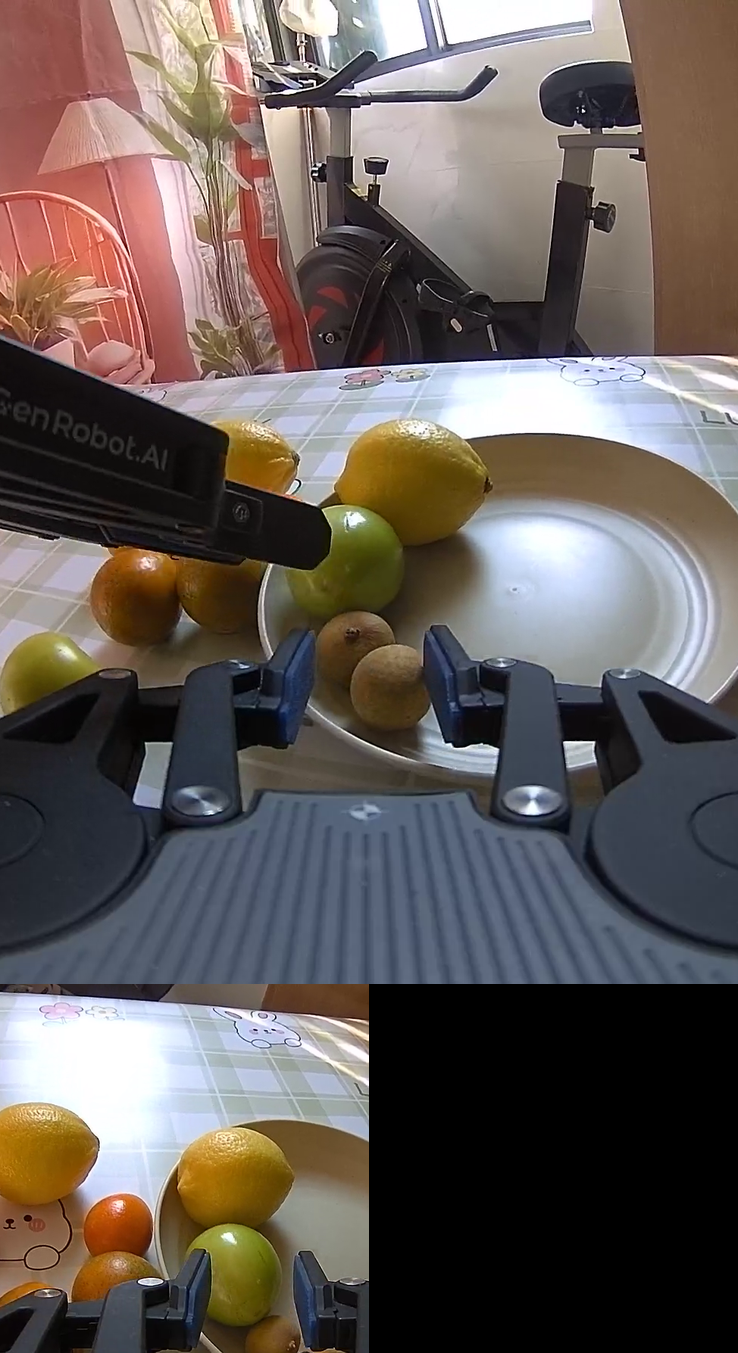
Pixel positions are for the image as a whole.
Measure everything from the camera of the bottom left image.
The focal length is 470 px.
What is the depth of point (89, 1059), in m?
0.349
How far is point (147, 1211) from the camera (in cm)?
23.0
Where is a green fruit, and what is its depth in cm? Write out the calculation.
Position in the image: (235, 1273)
Edges: (219, 1224), (256, 1322)
Size in the image = sqrt((256 - 219)**2 + (1322 - 1224)**2) = 105 px
Real size ~ 4.8 cm
Distance from the camera = focal length * real size / size in the image = 470 * 4.8 / 105 = 21.5 cm
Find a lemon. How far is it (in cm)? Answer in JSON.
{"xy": [235, 1177], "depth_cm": 23.0}
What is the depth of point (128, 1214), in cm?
22.0
